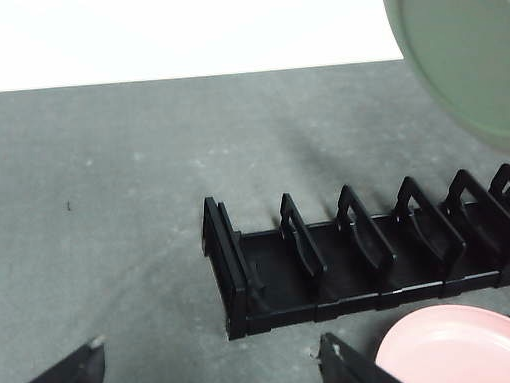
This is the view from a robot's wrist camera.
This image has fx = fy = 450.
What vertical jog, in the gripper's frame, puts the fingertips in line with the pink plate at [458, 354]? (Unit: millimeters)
down by 179 mm
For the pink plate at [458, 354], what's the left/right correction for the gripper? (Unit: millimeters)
right by 229 mm
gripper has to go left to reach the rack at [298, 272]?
no
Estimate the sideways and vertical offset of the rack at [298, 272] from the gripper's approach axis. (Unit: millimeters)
right by 89 mm; down by 130 mm
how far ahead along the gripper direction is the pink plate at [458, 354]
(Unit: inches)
10.2 in
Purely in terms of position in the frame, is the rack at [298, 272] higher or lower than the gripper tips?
higher
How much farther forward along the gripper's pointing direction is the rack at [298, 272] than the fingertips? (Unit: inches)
13.2 in
